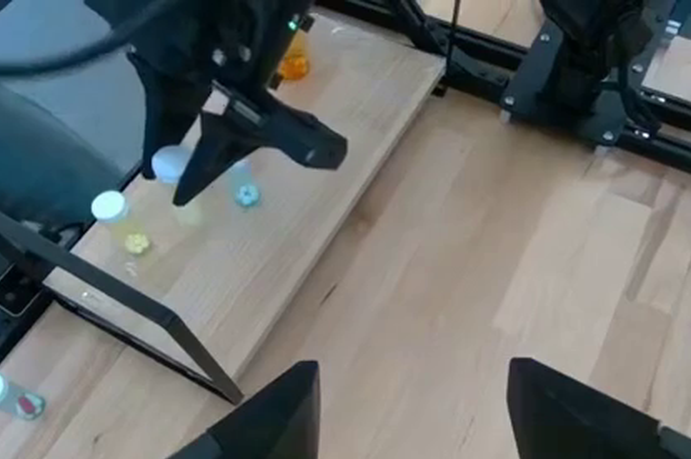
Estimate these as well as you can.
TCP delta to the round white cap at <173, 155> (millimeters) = left: 140, up: 19 and forward: 269
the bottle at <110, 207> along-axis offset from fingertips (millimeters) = 325
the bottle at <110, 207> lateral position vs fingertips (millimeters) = left: 216
